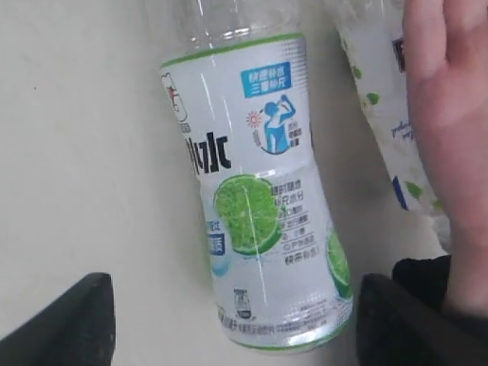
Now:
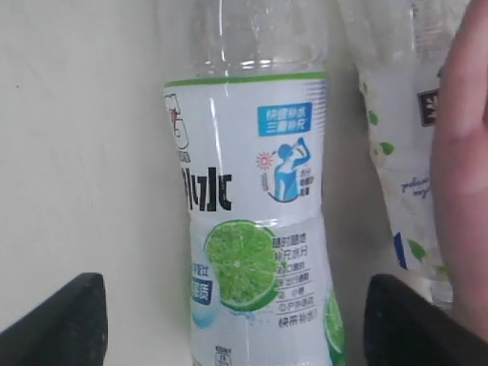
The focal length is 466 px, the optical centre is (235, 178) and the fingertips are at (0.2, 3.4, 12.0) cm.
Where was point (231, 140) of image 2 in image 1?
[222, 105]
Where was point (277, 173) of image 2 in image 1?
[266, 128]
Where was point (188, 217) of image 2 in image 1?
[198, 186]
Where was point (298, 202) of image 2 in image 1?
[289, 153]
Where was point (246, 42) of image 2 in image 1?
[224, 15]
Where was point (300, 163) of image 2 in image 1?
[287, 117]
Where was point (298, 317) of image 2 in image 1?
[301, 254]
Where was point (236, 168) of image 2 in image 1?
[230, 129]
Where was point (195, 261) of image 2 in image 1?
[208, 219]
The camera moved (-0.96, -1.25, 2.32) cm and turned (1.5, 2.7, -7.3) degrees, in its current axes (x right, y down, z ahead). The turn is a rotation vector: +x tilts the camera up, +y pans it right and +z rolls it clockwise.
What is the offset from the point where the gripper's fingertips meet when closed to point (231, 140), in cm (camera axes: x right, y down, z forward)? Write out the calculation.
Match in image 1: (222, 105)
Lens distortion: small
Without the rotation = (222, 105) rotated by (-1.5, -2.7, 7.3) degrees = (209, 115)
Shift in y = 115 - 140 = -25 px
Pixels from centre = 115 - 178 = -63 px
Depth = (focal length * move down - pixels from centre * move ahead) / shift = (466 * (-1.25) - (-63) * 2.32) / (-25) = (-582.5 - (-146.16)) / (-25) = -436.34 / (-25) = 17.5 cm
Right of the camera = (x - centre x) * depth / focal length = (231 - 235) * 17.5 / 466 = -0.2 cm
Down from the camera = (y - centre y) * depth / focal length = (140 - 178) * 17.5 / 466 = -1.4 cm
Offset = (right, down, depth) - fingertips = (-0.2, -1.4, 17.5) - (0.2, 3.4, 12.0) = (-0.4, -4.8, 5.5) cm
If I closed now, would that point be between the fingertips? no
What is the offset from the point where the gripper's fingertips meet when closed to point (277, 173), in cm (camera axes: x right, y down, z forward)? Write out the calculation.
Match in image 1: (266, 128)
Lens distortion: small
Without the rotation = (266, 128) rotated by (-1.5, -2.7, 7.3) degrees = (249, 143)
Shift in y = 143 - 173 = -30 px
Pixels from centre = 143 - 178 = -35 px
Depth = (focal length * move down - pixels from centre * move ahead) / shift = (466 * (-1.25) - (-35) * 2.32) / (-30) = (-582.5 - (-81.2)) / (-30) = -501.3 / (-30) = 16.7 cm
Right of the camera = (x - centre x) * depth / focal length = (277 - 235) * 16.7 / 466 = 1.5 cm
Down from the camera = (y - centre y) * depth / focal length = (173 - 178) * 16.7 / 466 = -0.2 cm
Offset = (right, down, depth) - fingertips = (1.5, -0.2, 16.7) - (0.2, 3.4, 12.0) = (1.3, -3.6, 4.7) cm
If I closed now, would that point be between the fingertips? no
